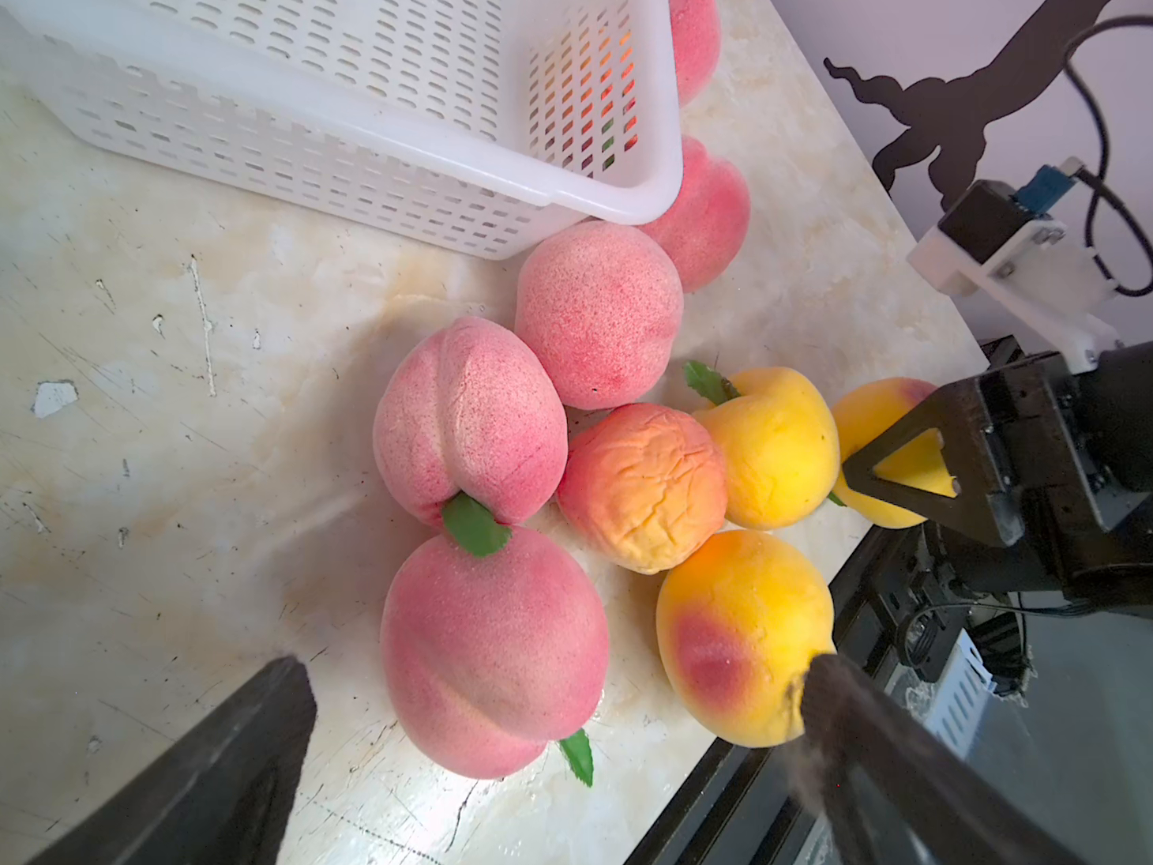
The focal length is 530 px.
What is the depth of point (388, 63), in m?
0.292
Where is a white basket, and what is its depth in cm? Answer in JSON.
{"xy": [431, 86], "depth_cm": 30.2}
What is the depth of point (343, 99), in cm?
15.3
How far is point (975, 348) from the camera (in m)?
0.538
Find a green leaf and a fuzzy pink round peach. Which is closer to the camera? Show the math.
Green leaf: at (478, 534), depth ≈ 16.5 cm
Fuzzy pink round peach: at (600, 283), depth ≈ 21.9 cm
Compare the depths: 16.5 < 21.9
Closer: green leaf
